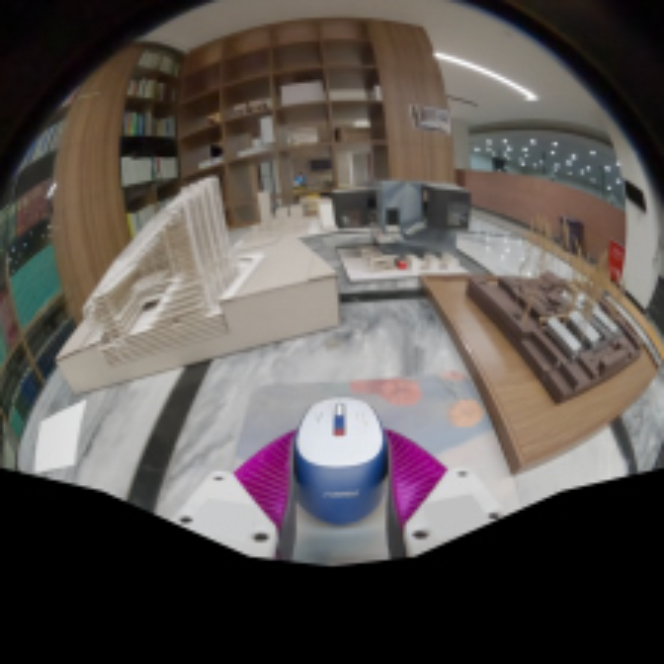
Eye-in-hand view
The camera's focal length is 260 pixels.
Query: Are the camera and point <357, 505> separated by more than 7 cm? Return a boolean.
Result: True
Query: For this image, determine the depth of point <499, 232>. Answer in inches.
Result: ~39.7 in
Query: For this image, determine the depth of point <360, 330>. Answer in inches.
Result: ~15.5 in
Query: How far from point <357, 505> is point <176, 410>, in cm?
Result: ~26.0 cm
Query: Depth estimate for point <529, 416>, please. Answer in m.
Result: ~0.208 m
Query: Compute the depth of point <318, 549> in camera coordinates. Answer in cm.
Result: ~14.3 cm
